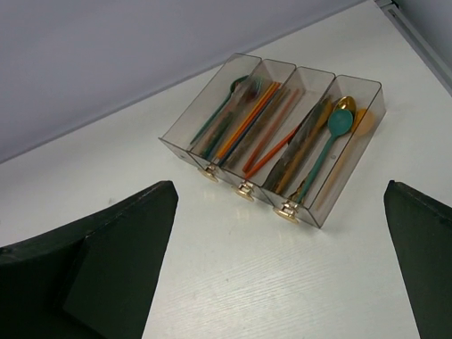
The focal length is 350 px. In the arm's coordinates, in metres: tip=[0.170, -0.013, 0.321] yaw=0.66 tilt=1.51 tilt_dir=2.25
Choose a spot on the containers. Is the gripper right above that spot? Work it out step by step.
Containers: at (374, 105)
Spot straight below the gripper: (375, 321)
Offset right in the picture ≈ 0.048 m
Offset up in the picture ≈ 0.283 m
Picture right, in the arm's axes = (cos(yaw), sin(yaw)) = (cos(0.66), sin(0.66)) = (0.790, 0.613)
Picture up, in the arm's axes = (-sin(yaw), cos(yaw)) = (-0.613, 0.790)
Move = offset right × picture right + offset up × picture up = 0.048 × (0.790, 0.613) + 0.283 × (-0.613, 0.790) = (-0.136, 0.253) m
Goal = tip + move = (0.170, -0.013) + (-0.136, 0.253) = (0.034, 0.240) m
Distance to move = √((-0.136)² + 0.253²) = 0.287 m
Lined up (within 0.02 m)? 0.287 ≥ 0.02, so no
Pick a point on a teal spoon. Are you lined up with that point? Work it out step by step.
Teal spoon: at (330, 141)
Spot straight below the gripper: (375, 321)
Offset right in the picture ≈ -0.028 m
Offset up in the picture ≈ 0.254 m
Picture right, in the arm's axes = (cos(yaw), sin(yaw)) = (cos(0.66), sin(0.66)) = (0.790, 0.613)
Picture up, in the arm's axes = (-sin(yaw), cos(yaw)) = (-0.613, 0.790)
Move = offset right × picture right + offset up × picture up = -0.028 × (0.790, 0.613) + 0.254 × (-0.613, 0.790) = (-0.178, 0.183) m
Goal = tip + move = (0.170, -0.013) + (-0.178, 0.183) = (-0.008, 0.170) m
Distance to move = √((-0.178)² + 0.183²) = 0.255 m
Lined up (within 0.02 m)? 0.255 ≥ 0.02, so no
